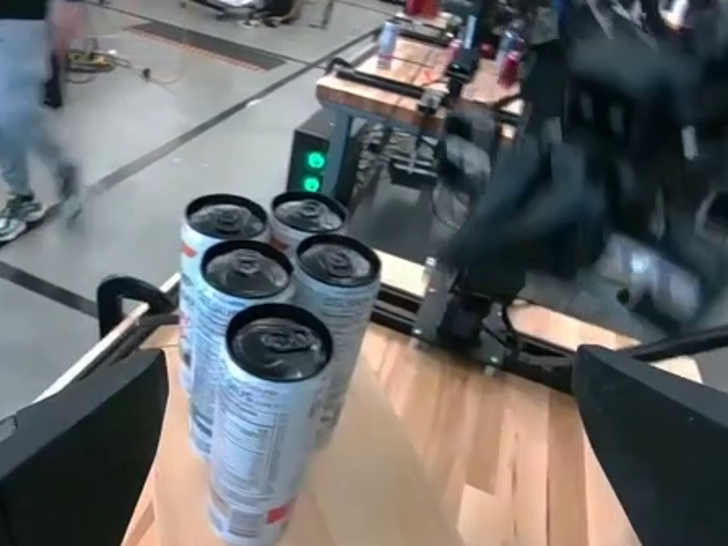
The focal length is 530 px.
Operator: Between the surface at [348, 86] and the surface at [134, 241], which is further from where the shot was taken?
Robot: The surface at [134, 241] is farther.
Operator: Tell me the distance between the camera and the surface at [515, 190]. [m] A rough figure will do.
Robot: About 0.29 m from the camera.
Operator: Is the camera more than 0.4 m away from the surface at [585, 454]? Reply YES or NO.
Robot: YES
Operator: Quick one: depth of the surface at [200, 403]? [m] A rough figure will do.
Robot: The surface at [200, 403] sits about 0.33 m away.
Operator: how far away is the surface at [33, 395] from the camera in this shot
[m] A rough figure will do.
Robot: That's 1.46 m.
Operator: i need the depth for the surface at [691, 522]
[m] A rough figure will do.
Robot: Roughly 0.08 m.
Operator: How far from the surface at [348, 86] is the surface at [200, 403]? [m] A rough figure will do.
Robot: It's about 1.52 m.
